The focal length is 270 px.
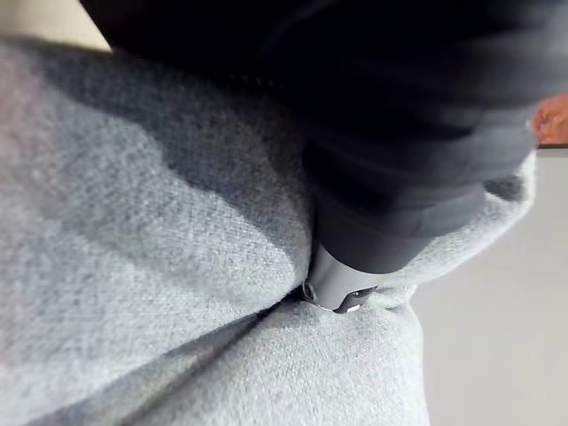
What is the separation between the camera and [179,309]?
6.7 centimetres

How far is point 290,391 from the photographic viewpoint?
75 millimetres

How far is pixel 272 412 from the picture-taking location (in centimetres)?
7.2

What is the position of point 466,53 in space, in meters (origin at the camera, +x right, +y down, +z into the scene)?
(0.029, -0.027, 0.044)

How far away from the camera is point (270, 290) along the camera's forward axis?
0.247 feet

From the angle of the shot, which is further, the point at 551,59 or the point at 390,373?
the point at 390,373

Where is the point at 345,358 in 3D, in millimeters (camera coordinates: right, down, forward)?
(18, 44, 86)

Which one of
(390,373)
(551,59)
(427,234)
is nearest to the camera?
(551,59)

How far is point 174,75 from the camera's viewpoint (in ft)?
0.195

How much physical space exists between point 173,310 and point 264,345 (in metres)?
0.028

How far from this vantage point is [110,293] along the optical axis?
2.38 inches

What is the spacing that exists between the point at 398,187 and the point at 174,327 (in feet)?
0.209

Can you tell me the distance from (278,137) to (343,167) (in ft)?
0.059

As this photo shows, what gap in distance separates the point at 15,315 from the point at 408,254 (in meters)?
0.090

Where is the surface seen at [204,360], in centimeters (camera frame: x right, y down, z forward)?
(-2.4, 3.9, 7.5)

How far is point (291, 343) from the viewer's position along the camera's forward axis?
3.17 inches

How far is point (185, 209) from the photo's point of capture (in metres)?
0.061

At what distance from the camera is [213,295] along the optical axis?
0.069 meters

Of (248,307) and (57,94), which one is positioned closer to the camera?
(57,94)

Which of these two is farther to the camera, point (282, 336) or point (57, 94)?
point (282, 336)

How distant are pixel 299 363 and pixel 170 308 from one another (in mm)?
40

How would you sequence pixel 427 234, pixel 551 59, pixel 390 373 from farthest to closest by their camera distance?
pixel 390 373 > pixel 427 234 > pixel 551 59

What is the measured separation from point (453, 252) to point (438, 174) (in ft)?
0.122
